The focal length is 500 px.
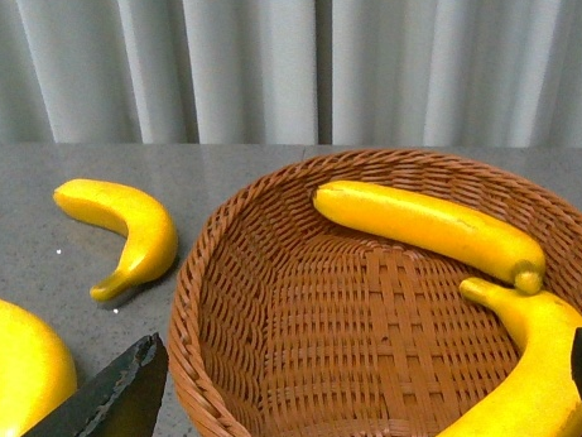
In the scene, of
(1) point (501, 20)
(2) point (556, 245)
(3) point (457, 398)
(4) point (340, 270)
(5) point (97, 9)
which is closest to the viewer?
(3) point (457, 398)

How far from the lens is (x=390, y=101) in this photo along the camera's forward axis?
2.127 ft

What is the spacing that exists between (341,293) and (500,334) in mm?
107

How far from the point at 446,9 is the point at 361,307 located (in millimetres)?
394

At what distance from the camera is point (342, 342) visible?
30.9 cm

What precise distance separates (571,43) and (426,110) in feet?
0.603

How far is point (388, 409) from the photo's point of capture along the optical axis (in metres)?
0.262

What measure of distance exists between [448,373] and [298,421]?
0.091 meters

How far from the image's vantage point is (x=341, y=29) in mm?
583

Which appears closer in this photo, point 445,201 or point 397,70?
point 445,201

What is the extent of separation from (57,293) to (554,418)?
33.6 centimetres

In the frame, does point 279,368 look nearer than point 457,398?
No

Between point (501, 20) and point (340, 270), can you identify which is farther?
point (501, 20)

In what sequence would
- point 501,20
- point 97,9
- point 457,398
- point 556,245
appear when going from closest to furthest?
1. point 457,398
2. point 556,245
3. point 501,20
4. point 97,9

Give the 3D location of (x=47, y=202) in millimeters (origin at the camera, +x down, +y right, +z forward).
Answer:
(-16, -245, 516)

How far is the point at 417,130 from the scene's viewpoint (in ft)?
2.162

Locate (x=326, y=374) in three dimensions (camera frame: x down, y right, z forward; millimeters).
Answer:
(89, 20, 285)

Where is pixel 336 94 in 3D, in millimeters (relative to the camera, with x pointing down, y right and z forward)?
(-154, 57, 626)

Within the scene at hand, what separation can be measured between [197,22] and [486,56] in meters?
0.347

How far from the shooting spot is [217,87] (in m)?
0.635

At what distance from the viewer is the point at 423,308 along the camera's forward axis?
33.1 centimetres

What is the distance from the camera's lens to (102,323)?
34.6cm

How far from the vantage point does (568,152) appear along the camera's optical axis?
0.603 metres
